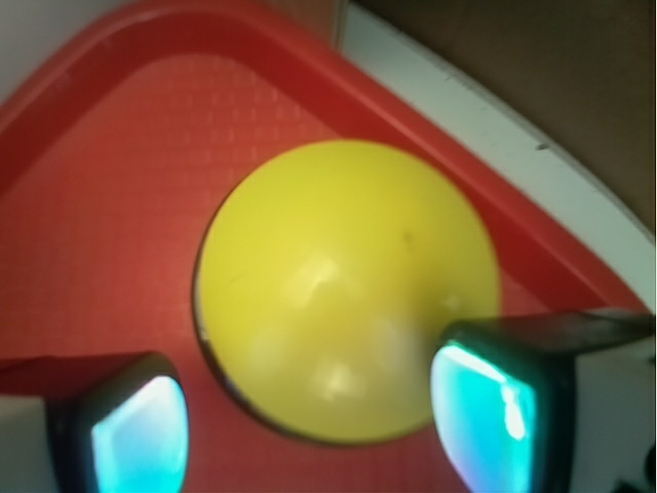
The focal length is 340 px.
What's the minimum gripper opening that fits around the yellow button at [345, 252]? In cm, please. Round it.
My estimate is 6 cm.
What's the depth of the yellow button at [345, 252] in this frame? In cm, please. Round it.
7 cm from the camera.
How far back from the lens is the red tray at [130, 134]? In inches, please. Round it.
5 in.
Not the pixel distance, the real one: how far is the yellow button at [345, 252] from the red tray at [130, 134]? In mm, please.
It's about 98 mm.
